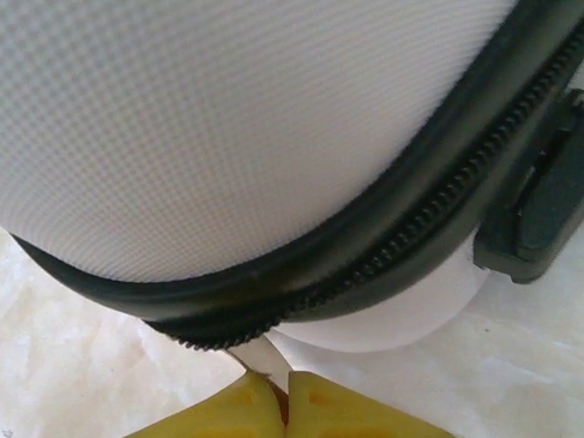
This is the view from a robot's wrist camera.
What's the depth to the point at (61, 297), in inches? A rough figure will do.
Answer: 9 inches
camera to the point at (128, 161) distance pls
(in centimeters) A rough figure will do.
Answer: 5 centimeters
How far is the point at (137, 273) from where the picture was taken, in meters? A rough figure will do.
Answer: 0.06 meters
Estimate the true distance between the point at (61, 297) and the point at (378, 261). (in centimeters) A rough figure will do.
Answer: 22 centimeters
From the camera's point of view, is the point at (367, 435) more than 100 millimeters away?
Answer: no
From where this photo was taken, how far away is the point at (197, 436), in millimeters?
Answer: 70 millimeters
